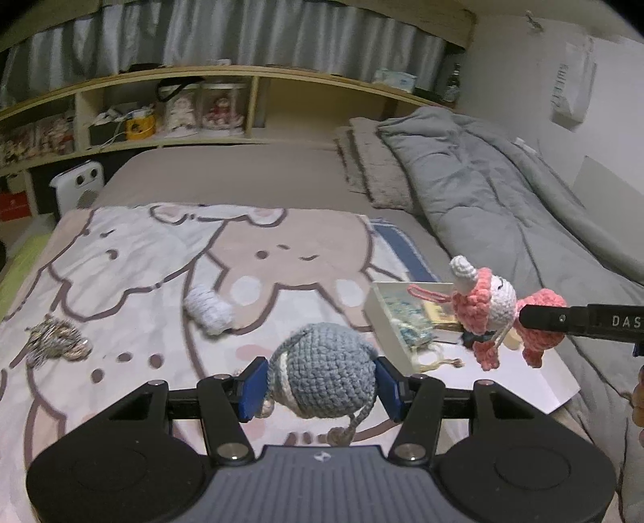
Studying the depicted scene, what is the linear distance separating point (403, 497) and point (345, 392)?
80 mm

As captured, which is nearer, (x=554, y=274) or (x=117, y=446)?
(x=117, y=446)

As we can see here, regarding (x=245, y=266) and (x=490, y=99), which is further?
(x=490, y=99)

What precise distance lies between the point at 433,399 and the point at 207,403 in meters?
0.070

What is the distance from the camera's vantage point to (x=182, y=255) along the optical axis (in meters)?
0.482

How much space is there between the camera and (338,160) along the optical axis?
3.370 ft

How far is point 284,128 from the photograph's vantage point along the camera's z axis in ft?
3.998

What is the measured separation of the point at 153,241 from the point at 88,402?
0.335 meters

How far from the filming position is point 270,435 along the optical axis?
0.290m

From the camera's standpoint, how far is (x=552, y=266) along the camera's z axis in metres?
0.485

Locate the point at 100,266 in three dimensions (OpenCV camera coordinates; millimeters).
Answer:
(-376, -45, 410)

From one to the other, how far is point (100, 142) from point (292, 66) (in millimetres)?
888

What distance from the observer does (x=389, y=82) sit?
3.412 ft

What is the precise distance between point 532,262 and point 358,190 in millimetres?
560

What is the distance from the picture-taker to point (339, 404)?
12.6cm

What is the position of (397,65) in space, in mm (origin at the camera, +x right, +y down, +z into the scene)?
(373, -1108, 1117)

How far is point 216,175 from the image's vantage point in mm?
774

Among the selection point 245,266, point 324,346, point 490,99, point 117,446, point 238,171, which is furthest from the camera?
point 490,99

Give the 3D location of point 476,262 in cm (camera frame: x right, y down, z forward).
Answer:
(34.6, -6.9, 60.2)

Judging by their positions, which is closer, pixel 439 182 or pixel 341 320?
pixel 341 320

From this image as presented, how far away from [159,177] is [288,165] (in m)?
0.411

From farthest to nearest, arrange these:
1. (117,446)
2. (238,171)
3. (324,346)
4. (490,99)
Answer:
(490,99), (238,171), (324,346), (117,446)

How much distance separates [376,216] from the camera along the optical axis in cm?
79.1
